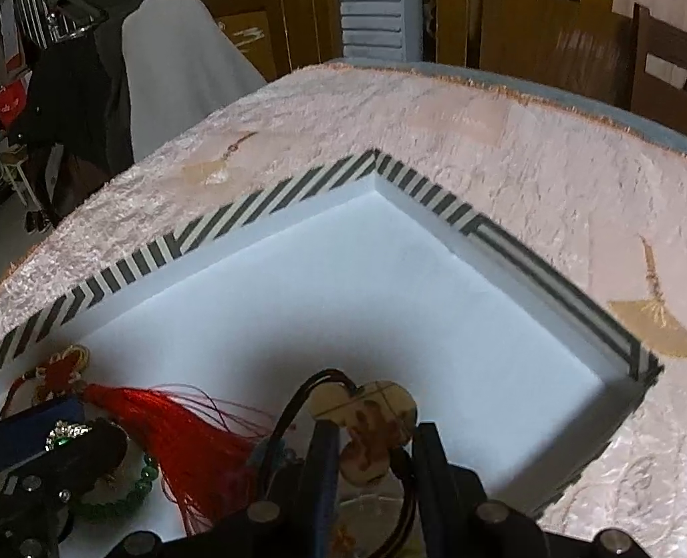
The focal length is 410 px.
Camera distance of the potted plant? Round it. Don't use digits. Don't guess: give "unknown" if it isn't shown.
unknown
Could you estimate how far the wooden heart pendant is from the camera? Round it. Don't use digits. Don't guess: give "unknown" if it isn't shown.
twelve centimetres
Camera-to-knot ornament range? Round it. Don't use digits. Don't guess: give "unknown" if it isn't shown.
eighteen centimetres
